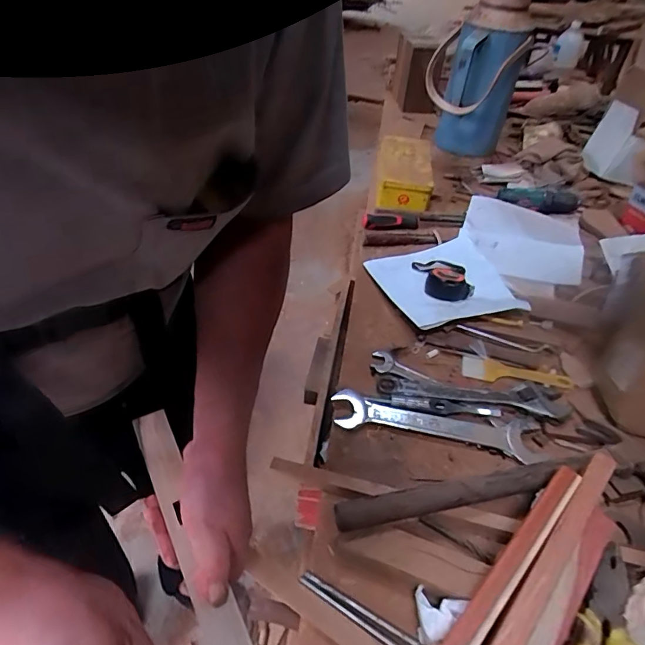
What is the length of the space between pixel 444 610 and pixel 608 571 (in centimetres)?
14.8

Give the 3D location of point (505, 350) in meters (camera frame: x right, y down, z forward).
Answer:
(0.260, 0.040, 0.641)

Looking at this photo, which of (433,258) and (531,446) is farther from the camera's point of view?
(433,258)

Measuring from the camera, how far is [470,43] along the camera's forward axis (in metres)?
0.906

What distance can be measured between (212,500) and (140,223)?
0.757 ft

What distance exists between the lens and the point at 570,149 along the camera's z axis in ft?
3.308

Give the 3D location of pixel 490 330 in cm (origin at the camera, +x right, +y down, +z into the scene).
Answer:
(24.9, 1.2, 66.9)

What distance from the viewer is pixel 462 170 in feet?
3.410

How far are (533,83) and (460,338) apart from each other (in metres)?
1.094

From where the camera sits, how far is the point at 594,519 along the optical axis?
1.367 ft

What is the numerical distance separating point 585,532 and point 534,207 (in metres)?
0.644

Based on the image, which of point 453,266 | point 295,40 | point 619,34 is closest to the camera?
point 295,40

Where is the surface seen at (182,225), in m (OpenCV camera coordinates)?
(-0.082, -0.057, 0.265)

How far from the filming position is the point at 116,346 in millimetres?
362

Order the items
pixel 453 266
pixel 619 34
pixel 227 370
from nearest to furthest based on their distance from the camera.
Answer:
1. pixel 227 370
2. pixel 453 266
3. pixel 619 34

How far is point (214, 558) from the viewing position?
0.348 meters

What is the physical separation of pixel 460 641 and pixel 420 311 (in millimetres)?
448

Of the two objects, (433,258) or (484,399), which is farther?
(433,258)

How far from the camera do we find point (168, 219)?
0.839ft

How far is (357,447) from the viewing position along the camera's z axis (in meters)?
0.530

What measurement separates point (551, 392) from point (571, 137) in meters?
0.782

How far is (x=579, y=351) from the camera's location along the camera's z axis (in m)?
0.632
